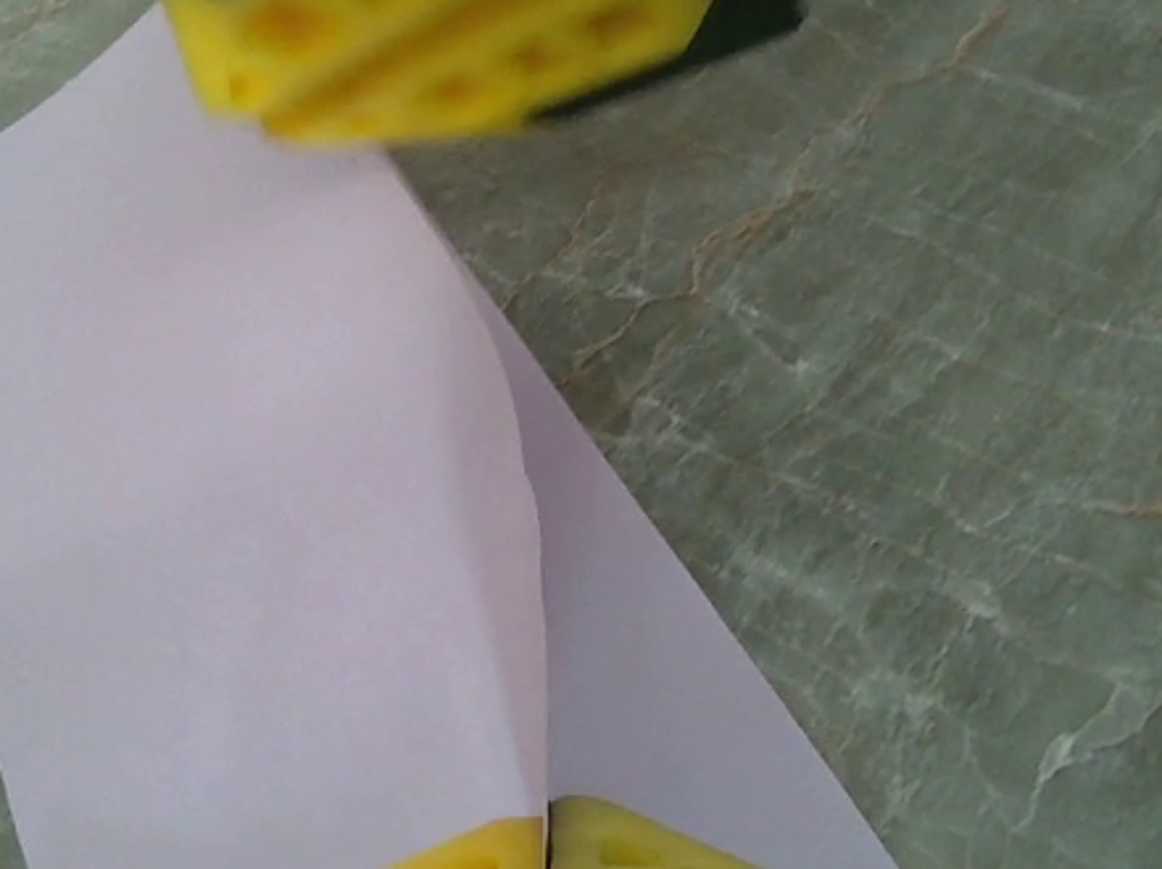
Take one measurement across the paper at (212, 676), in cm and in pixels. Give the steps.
Actual size ≈ 9.8 cm
Endpoints: (16, 817), (570, 419)
Apparent size = √((570 - 16)² + (817 - 419)²) = 682 px
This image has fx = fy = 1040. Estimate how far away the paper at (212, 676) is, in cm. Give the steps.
Depth = focal length · actual size / apparent size = 1040 · 9.8 / 682 = 14.9 cm
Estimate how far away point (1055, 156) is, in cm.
18.3
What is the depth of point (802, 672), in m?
0.141
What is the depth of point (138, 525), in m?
0.164
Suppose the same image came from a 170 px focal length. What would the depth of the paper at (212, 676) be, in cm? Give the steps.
Depth = focal length · actual size / apparent size = 170 · 9.8 / 682 = 2.4 cm
